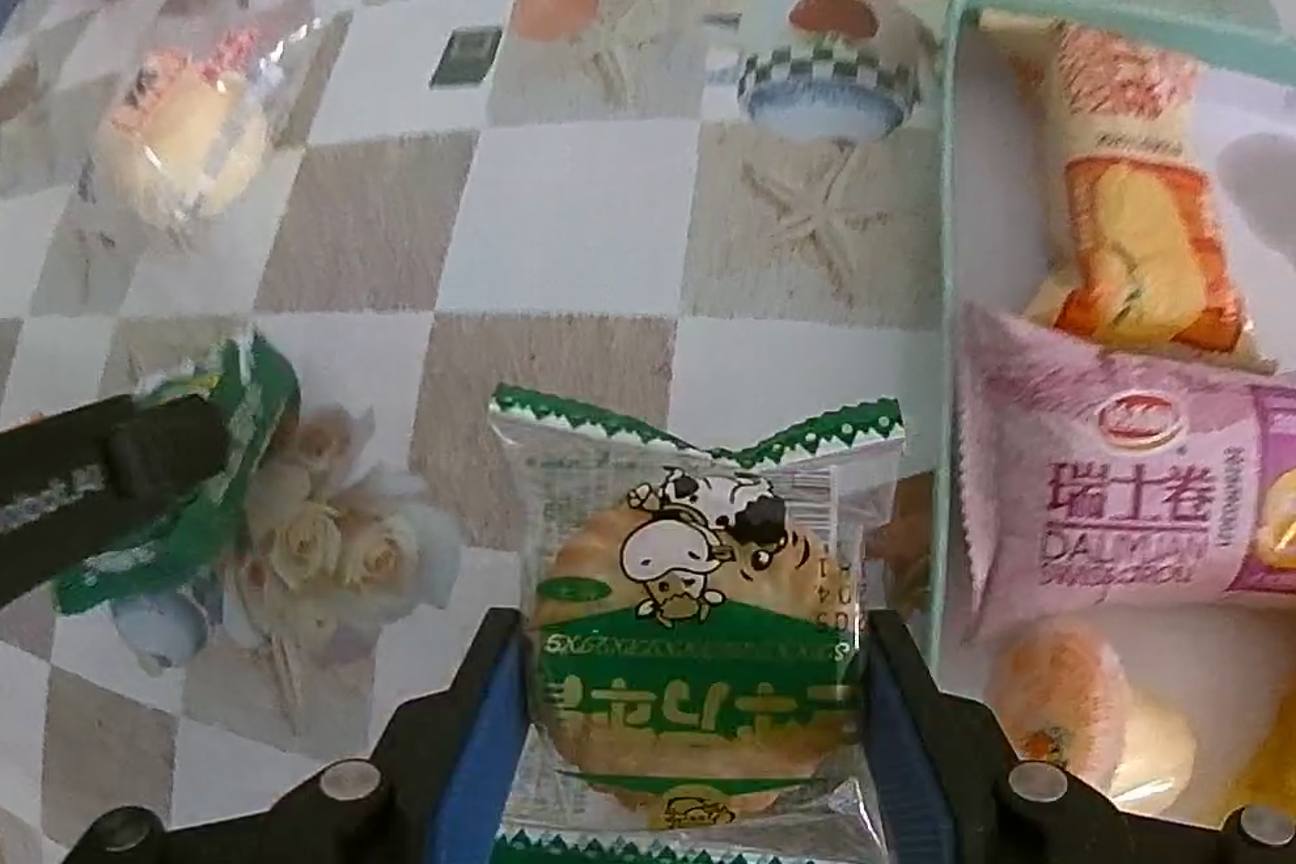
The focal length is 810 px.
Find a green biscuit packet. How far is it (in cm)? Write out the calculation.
Location: (694, 589)
Edge pixels: (531, 641), (863, 653)
Span in the image = sqrt((863 - 531)^2 + (653 - 641)^2) = 332 px
Physical span ≈ 4.5 cm
Distance from the camera = focal length * physical span / span in the image = 810 * 4.5 / 332 = 11.0 cm
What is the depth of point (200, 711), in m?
0.185
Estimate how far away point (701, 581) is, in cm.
10.5
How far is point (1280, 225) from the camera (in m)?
0.179
